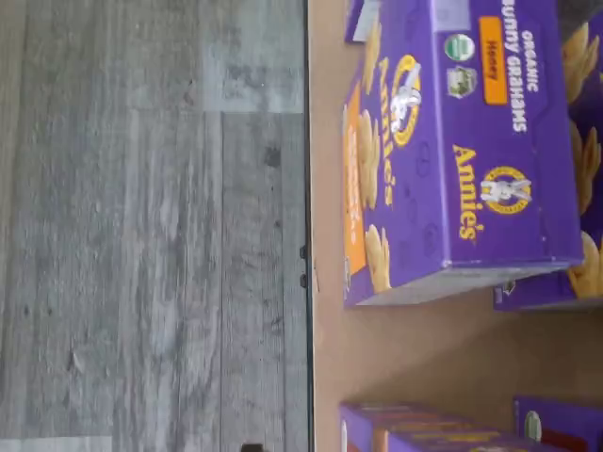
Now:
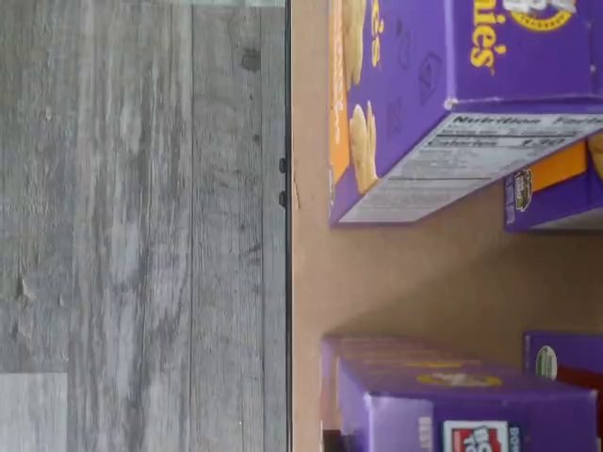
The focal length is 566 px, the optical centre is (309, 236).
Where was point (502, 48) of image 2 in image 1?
[481, 226]
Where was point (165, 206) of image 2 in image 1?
[198, 285]
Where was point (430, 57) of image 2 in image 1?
[431, 226]
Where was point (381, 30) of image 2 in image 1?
[392, 183]
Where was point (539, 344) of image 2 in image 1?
[526, 409]
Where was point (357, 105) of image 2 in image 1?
[372, 225]
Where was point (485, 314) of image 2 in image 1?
[480, 383]
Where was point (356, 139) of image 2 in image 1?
[371, 250]
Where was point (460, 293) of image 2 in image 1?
[457, 364]
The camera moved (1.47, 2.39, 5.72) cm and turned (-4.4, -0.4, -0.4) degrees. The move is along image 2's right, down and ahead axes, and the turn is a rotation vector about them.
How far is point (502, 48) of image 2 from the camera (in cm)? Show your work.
Same point in image 1: (481, 226)
Lens distortion: small
With the camera's turn undone = (481, 226) rotated by (4.4, 0.4, 0.4) degrees = (486, 184)
Disparity in y = 184 - 48 = 136 px
Pixels from centre = 184 - 236 = -52 px
Depth = (focal length · move down - pixels from centre · move ahead) / disparity = (566 · 2.39 - (-52) · 5.72) / 136 = (1352.74 - (-297.44)) / 136 = 1650.18 / 136 = 12.1 cm
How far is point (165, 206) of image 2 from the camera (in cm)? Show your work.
Same point in image 1: (198, 285)
Lens distortion: small
With the camera's turn undone = (198, 285) rotated by (4.4, 0.4, 0.4) degrees = (202, 241)
Disparity in x = 202 - 165 = 37 px
Pixels from centre = 202 - 309 = -107 px
Depth = (focal length · move right - pixels from centre · move ahead) / disparity = (566 · 1.47 - (-107) · 5.72) / 37 = (832.02 - (-612.04)) / 37 = 1444.06 / 37 = 39.0 cm
